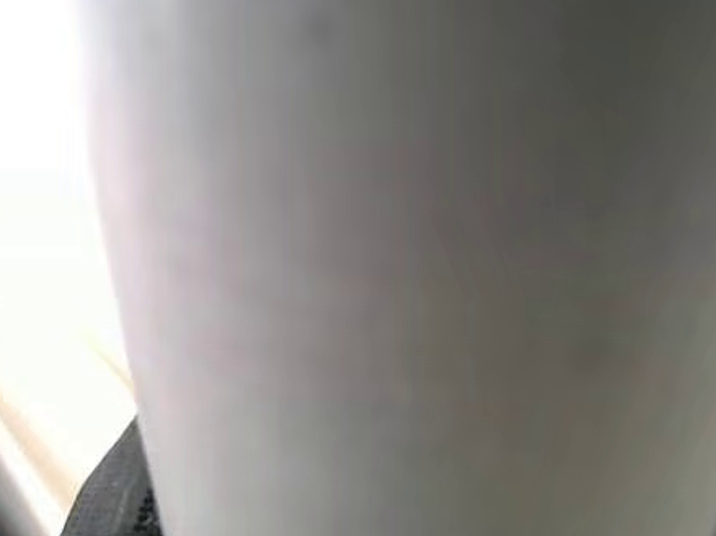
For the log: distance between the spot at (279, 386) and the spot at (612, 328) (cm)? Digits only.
2.4
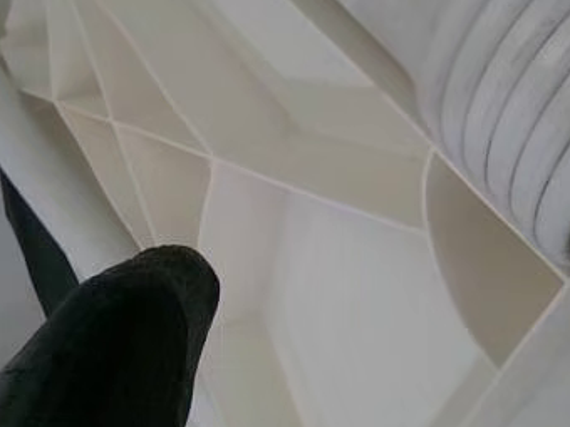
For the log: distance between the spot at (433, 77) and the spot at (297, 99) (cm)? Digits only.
10.3
